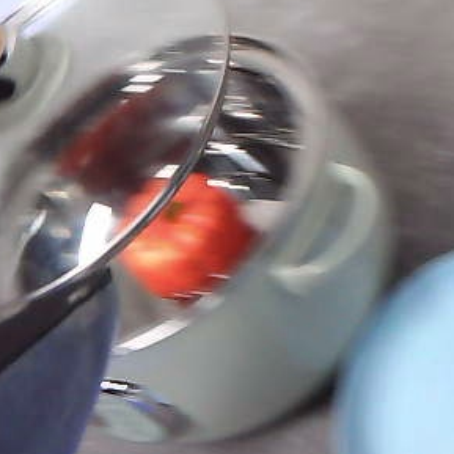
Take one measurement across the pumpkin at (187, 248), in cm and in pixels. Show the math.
Actual span ≈ 7.7 cm
Opposite edges: (151, 291), (233, 196)
Apparent span = √((233 − 151)² + (291 − 196)²) = 125 px
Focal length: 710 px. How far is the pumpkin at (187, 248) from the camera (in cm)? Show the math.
Distance from the camera = focal length × actual span ÷ apparent span = 710 × 7.7 ÷ 125 = 43.7 cm
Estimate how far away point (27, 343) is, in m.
0.096
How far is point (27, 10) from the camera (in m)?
0.445
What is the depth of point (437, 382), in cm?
41.3
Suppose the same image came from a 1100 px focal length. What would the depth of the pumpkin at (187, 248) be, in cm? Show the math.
Distance from the camera = focal length × actual span ÷ apparent span = 1100 × 7.7 ÷ 125 = 67.8 cm
